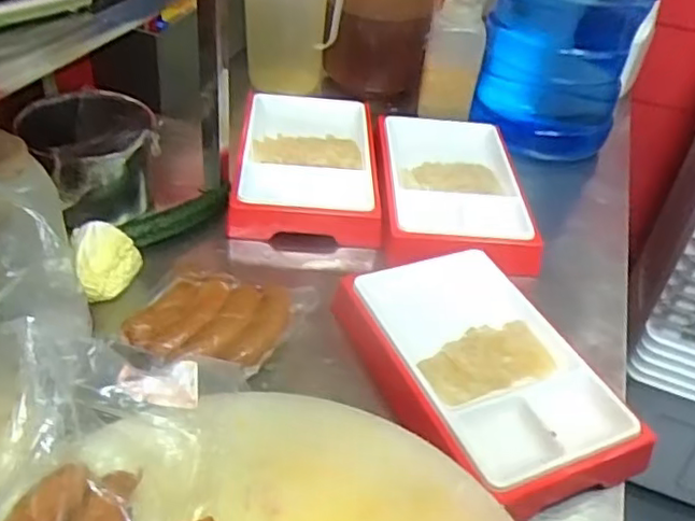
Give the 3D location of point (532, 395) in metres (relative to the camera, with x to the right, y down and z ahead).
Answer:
(0.170, 0.124, 0.631)

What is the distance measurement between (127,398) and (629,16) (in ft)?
2.510

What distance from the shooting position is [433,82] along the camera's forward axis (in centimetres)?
93.3

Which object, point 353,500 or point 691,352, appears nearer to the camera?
point 353,500

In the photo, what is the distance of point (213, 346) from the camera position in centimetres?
64.0

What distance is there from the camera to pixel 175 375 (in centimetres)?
53.5

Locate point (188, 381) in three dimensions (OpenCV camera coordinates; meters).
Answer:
(-0.125, 0.095, 0.539)

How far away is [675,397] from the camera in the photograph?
4.084ft

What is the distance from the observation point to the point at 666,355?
121.0 centimetres

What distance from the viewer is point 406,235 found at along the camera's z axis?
0.789m

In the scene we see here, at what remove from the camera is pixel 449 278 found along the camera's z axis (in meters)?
0.728

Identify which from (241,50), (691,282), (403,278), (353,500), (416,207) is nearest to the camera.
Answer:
(353,500)

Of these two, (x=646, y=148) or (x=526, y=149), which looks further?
(x=646, y=148)

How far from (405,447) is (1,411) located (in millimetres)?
308

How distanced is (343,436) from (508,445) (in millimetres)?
147

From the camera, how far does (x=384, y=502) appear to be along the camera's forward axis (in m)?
0.512

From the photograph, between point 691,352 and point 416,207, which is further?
point 691,352

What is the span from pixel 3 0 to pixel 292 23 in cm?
54.8

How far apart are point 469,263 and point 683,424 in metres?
0.769

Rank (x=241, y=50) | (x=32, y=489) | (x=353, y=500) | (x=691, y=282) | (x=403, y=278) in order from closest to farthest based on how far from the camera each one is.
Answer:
(x=32, y=489), (x=353, y=500), (x=403, y=278), (x=241, y=50), (x=691, y=282)

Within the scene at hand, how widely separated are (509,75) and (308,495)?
0.695m

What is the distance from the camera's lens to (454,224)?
0.801 metres

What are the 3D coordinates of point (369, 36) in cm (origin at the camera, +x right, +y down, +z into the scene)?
(3.1, -31.4, 95.9)
